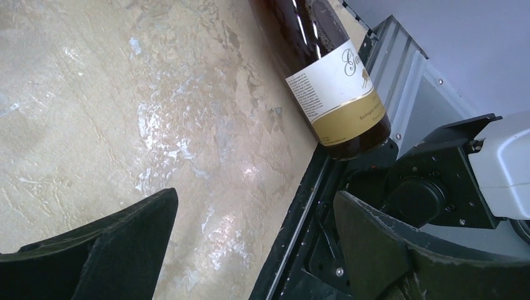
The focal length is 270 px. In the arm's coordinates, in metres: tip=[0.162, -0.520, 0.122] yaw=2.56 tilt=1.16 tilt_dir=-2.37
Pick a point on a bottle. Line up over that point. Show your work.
Bottle: at (322, 70)
Going straight down, the gripper lands at: (205, 207)
Offset right in the picture ~ 0.080 m
Offset up in the picture ~ 0.121 m
Picture right, in the arm's axes = (cos(yaw), sin(yaw)) = (cos(2.56), sin(2.56)) = (-0.836, 0.549)
Picture up, in the arm's axes = (-sin(yaw), cos(yaw)) = (-0.549, -0.836)
Move = offset right * picture right + offset up * picture up = 0.080 * (-0.836, 0.549) + 0.121 * (-0.549, -0.836) = (-0.133, -0.057) m
New position = tip + move = (0.162, -0.520) + (-0.133, -0.057) = (0.029, -0.577) m
Distance to move = sqrt((-0.133)**2 + (-0.057)**2) = 0.145 m
Already lined up (within 0.02 m)? 0.145 >= 0.02, so no
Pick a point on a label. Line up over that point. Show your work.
Label: at (332, 87)
Going straight down, the gripper lands at: (205, 207)
Offset right in the picture ~ 0.091 m
Offset up in the picture ~ 0.107 m
Picture right, in the arm's axes = (cos(yaw), sin(yaw)) = (cos(2.56), sin(2.56)) = (-0.836, 0.549)
Picture up, in the arm's axes = (-sin(yaw), cos(yaw)) = (-0.549, -0.836)
Move = offset right * picture right + offset up * picture up = 0.091 * (-0.836, 0.549) + 0.107 * (-0.549, -0.836) = (-0.135, -0.039) m
New position = tip + move = (0.162, -0.520) + (-0.135, -0.039) = (0.027, -0.559) m
Distance to move = sqrt((-0.135)**2 + (-0.039)**2) = 0.141 m
Already lined up (within 0.02 m)? 0.141 >= 0.02, so no
